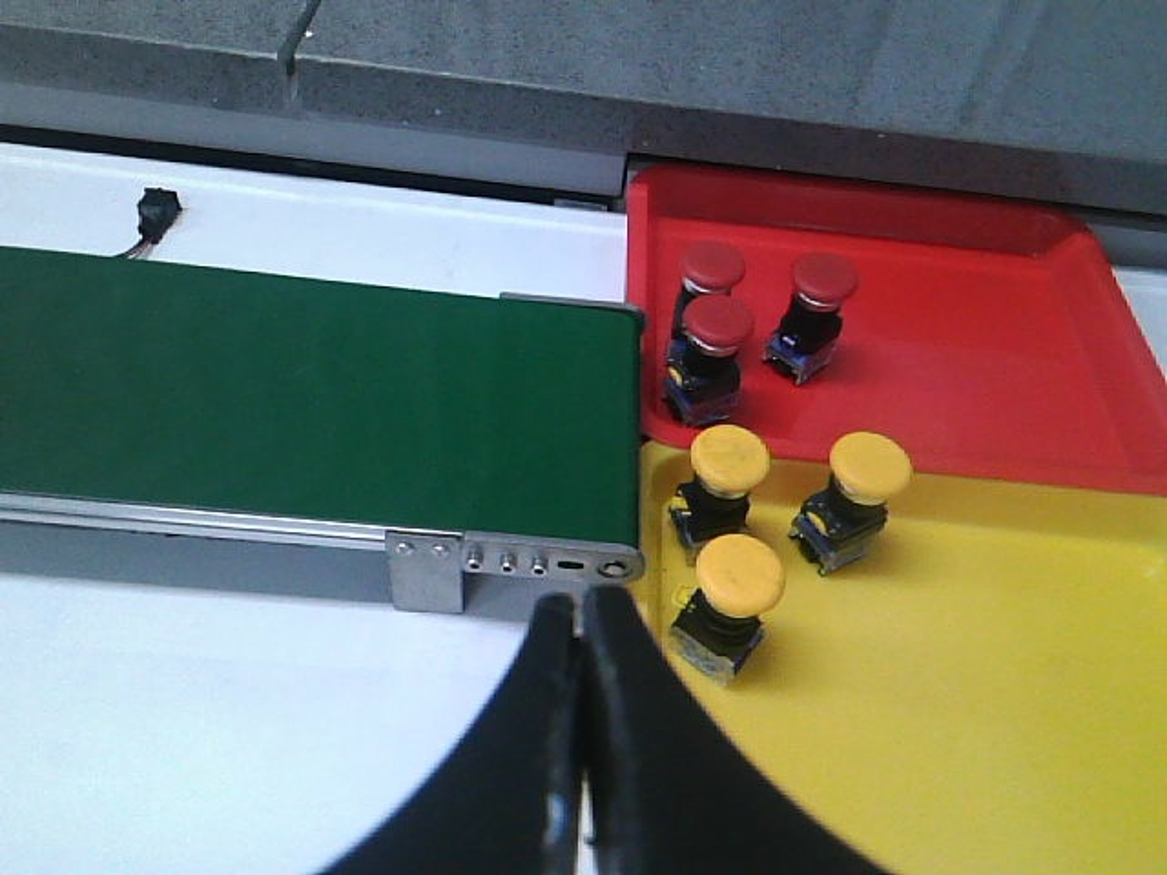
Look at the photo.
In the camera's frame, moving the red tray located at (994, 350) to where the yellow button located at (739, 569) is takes 204mm left, 108mm down and 208mm back.
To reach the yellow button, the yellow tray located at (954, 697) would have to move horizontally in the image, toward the left.
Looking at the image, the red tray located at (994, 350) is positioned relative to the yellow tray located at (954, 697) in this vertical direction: up.
